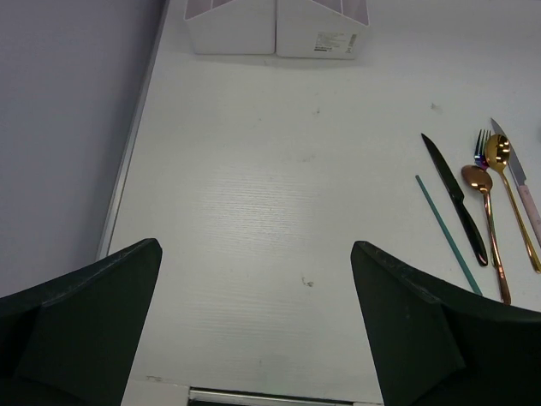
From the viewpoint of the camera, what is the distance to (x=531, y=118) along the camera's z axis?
0.537 m

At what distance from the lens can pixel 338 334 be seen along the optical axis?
0.432 m

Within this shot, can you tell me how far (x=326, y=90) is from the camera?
1.834 feet

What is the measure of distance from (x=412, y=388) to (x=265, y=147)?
459mm

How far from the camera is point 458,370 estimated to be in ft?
0.219

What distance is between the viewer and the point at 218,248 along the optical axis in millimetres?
471

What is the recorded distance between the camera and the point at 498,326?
0.182 ft

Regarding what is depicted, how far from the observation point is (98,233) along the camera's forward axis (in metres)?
0.497

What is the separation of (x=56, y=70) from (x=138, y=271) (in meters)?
0.378

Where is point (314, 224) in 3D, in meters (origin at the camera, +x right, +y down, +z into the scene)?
(0.063, 0.031, 0.482)

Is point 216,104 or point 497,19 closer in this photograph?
point 216,104

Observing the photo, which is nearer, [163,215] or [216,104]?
[163,215]

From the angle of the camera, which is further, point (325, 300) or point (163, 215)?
point (163, 215)

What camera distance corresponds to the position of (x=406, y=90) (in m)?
0.558

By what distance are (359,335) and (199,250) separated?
24.3cm

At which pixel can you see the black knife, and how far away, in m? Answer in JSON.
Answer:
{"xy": [455, 202], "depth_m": 0.487}

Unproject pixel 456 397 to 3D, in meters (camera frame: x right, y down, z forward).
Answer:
(0.041, 0.042, 0.072)

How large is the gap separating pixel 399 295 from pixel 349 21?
1.682ft
